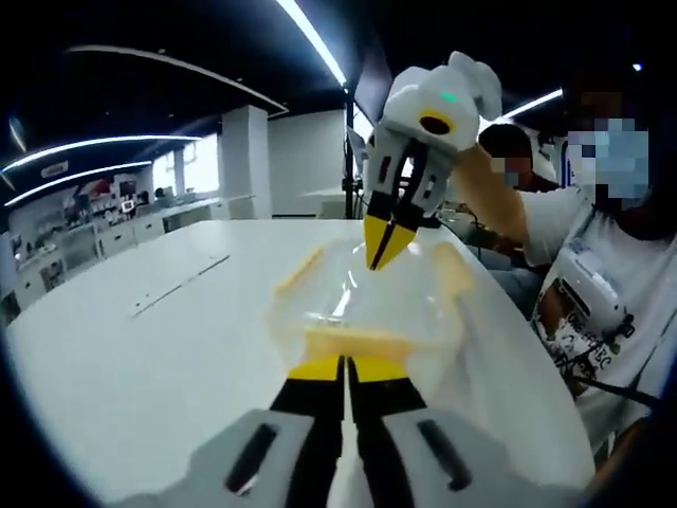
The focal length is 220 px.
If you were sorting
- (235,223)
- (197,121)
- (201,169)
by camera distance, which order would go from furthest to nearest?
(201,169) → (197,121) → (235,223)

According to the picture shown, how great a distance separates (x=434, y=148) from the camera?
168 millimetres

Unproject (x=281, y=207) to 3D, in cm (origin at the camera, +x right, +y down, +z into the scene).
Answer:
(-146.6, -106.5, 508.0)

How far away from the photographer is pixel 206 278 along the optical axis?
371mm

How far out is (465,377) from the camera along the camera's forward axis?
0.158 meters

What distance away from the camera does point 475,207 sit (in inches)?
11.76

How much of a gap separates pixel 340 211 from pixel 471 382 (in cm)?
229.7

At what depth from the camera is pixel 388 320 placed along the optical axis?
0.257 m

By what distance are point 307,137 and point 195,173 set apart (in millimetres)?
3009

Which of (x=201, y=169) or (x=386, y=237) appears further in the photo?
(x=201, y=169)

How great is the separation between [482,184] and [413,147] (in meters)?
0.162

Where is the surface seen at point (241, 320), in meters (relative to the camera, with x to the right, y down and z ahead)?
(-0.131, 0.086, 0.257)

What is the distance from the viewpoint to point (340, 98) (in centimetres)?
407.2

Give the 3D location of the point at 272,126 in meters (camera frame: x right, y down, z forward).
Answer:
(-1.718, -3.037, 4.558)

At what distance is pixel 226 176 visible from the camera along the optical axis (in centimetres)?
399.5

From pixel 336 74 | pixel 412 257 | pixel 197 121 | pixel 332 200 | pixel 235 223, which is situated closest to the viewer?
pixel 412 257

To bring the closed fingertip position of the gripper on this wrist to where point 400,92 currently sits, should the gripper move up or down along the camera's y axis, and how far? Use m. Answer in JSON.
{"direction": "up", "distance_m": 0.159}

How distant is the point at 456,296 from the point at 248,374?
0.941 ft

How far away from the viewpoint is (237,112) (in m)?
3.532

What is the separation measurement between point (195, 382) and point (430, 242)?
0.565 meters

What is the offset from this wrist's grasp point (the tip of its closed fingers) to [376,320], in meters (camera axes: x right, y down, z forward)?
(0.041, 0.030, 0.133)

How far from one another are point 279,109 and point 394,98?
17.504 feet

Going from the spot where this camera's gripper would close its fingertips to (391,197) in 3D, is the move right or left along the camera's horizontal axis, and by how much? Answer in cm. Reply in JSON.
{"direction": "right", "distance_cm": 4.3}

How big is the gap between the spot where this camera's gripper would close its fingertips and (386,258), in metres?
0.093

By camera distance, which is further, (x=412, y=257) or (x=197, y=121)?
(x=197, y=121)

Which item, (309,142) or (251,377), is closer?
(251,377)

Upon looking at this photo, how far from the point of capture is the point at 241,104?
134.56 inches
